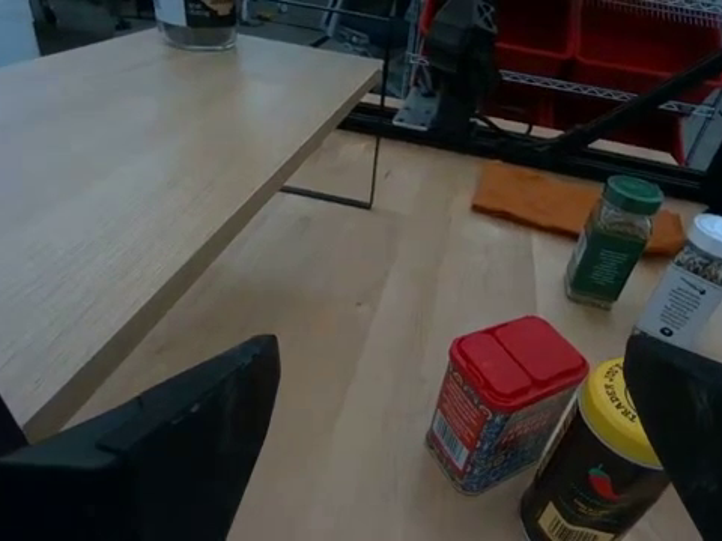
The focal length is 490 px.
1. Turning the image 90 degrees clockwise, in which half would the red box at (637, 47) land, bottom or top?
bottom
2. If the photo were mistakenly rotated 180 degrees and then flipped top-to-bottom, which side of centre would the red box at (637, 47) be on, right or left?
left
